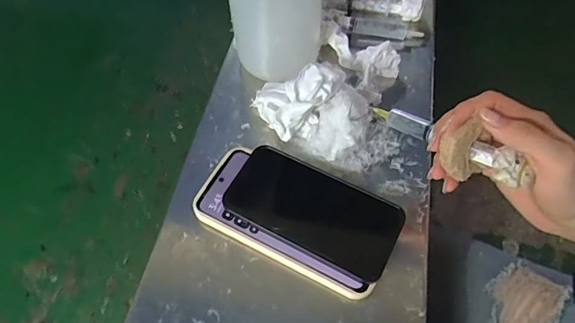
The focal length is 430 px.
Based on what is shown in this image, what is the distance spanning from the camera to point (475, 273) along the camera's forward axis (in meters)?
0.473

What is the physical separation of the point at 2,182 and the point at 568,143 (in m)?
0.513

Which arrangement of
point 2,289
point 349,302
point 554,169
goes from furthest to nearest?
point 2,289, point 349,302, point 554,169

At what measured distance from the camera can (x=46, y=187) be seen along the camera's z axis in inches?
17.77

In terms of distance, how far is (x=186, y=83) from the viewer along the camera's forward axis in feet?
1.710

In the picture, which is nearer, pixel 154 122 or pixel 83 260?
pixel 83 260

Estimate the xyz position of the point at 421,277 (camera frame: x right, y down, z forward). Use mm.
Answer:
(111, 97, 361)

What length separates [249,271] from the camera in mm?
369

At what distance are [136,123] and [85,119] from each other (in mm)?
60

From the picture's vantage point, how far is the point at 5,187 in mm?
449

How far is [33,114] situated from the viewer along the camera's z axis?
19.70 inches

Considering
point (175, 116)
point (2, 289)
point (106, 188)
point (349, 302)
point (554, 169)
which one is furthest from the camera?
point (175, 116)

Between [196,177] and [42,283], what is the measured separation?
16.9cm

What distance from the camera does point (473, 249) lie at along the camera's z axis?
514 mm

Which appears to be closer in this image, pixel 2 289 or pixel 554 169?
pixel 554 169

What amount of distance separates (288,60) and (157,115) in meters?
0.163

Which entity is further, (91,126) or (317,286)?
(91,126)

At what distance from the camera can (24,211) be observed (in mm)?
436

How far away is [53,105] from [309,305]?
0.374m

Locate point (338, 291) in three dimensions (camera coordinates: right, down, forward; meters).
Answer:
(0.041, 0.106, 0.353)

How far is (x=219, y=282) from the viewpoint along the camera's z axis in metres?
0.364

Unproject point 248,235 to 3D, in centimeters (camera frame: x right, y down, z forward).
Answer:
(-3.3, 6.4, 37.6)

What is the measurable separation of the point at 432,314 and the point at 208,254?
25.1 cm
